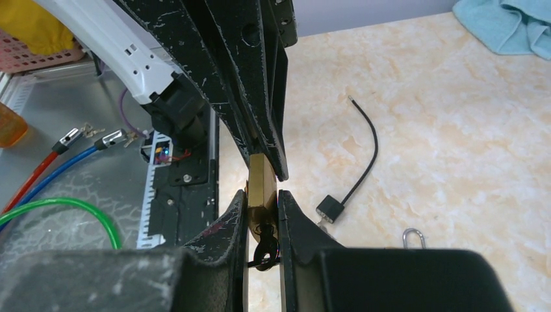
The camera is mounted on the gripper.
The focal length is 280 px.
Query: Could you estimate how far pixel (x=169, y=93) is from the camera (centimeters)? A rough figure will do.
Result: 43 centimeters or so.
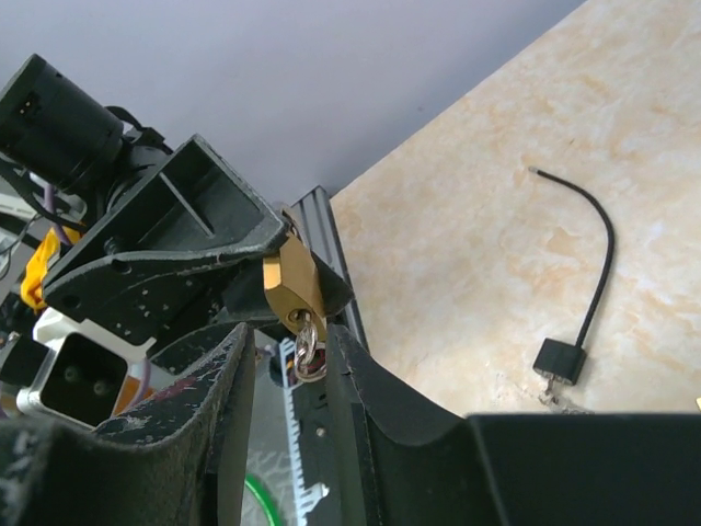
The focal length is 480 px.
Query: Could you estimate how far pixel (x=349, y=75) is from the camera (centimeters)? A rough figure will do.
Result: 72 centimeters or so.
